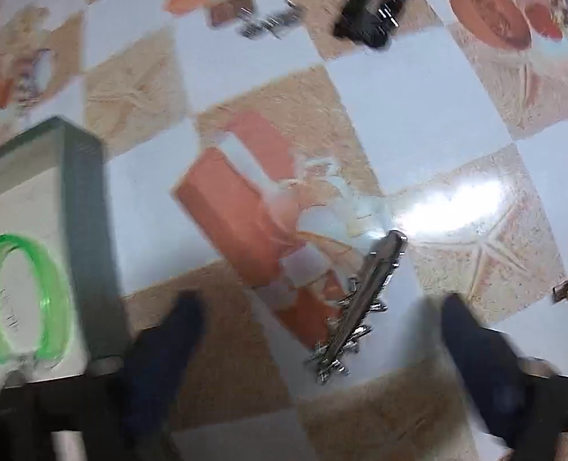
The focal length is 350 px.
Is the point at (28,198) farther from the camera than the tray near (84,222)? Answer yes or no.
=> Yes.
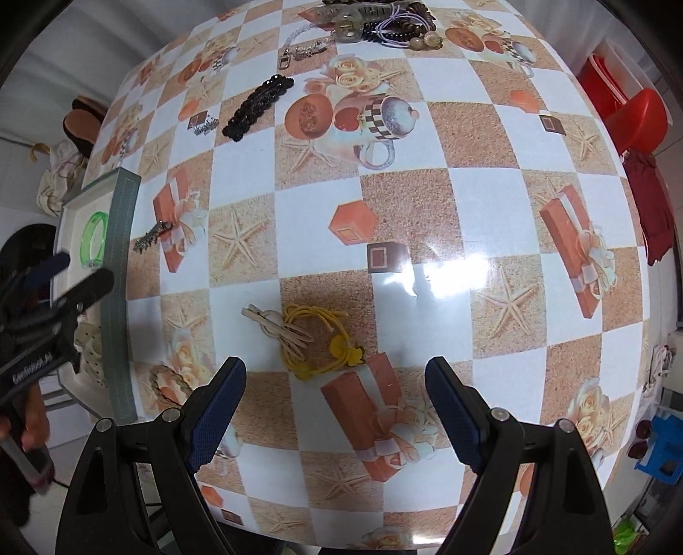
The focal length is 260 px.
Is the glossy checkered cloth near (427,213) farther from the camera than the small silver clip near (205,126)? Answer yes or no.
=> No.
